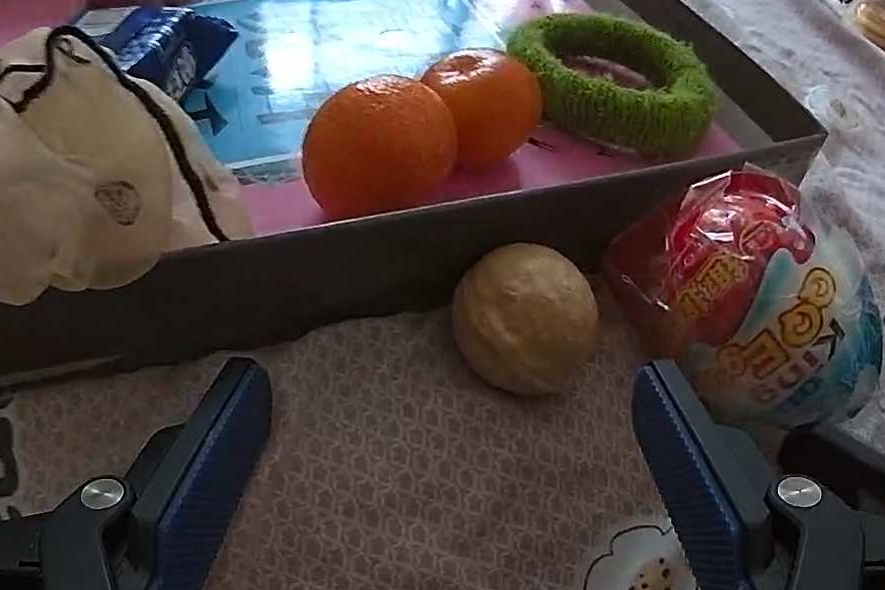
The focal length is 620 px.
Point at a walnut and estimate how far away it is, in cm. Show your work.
Position in the image: (525, 317)
Endpoints: (459, 282), (591, 356)
Span in the image = √((591 − 459)² + (356 − 282)²) = 151 px
Actual span ≈ 3.3 cm
Depth = focal length × actual span ÷ span in the image = 620 × 3.3 ÷ 151 = 13.5 cm
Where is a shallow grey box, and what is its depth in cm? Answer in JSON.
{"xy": [289, 281], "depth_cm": 12.5}
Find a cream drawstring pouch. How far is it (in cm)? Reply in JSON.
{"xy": [39, 181], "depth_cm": 8.0}
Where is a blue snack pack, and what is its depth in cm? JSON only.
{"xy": [164, 46], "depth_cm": 16.9}
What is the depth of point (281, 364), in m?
0.131
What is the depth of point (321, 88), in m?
0.205
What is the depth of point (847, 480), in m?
0.099
